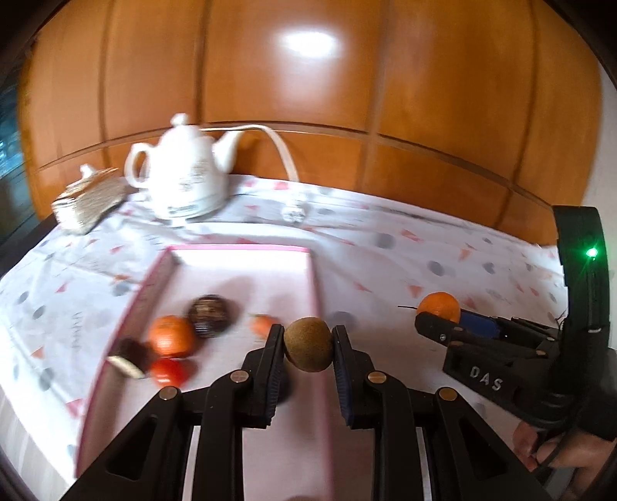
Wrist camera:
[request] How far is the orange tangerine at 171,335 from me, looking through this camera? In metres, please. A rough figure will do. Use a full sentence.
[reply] The orange tangerine at 171,335 lies at roughly 0.17m from the camera.
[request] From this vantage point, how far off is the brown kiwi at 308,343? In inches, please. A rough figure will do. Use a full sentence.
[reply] The brown kiwi at 308,343 sits 4in from the camera.
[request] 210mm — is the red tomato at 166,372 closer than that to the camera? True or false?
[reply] true
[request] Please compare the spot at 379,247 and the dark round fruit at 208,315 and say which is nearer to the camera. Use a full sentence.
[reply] Checking the spot at 379,247 against the dark round fruit at 208,315, the one with less depth is the dark round fruit at 208,315.
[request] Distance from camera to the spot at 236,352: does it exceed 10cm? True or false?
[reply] true
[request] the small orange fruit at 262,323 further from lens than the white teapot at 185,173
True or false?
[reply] false
